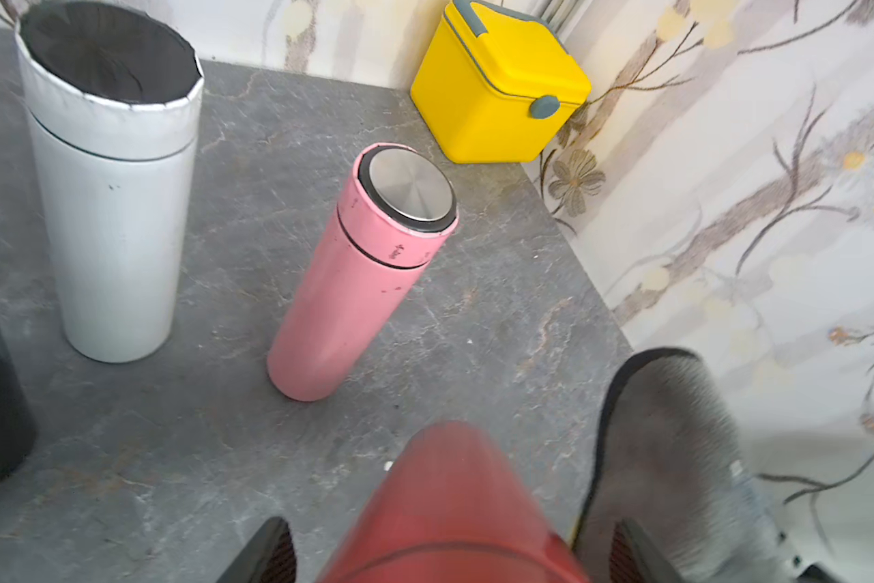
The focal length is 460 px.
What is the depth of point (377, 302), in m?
0.278
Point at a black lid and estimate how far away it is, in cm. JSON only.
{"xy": [102, 46], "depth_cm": 18.7}
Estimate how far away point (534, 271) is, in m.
0.647
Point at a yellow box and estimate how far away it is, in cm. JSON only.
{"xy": [498, 89], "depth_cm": 58.5}
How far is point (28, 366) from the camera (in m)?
0.299
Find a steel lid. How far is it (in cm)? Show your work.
Pixel: (402, 179)
Opposite edges: (368, 154), (450, 223)
Apparent span = sqrt((450 - 368)**2 + (223 - 154)**2) = 107 px
Physical span ~ 5.5 cm
Distance = focal length * physical span / apparent span = 460 * 5.5 / 107 = 23.6 cm
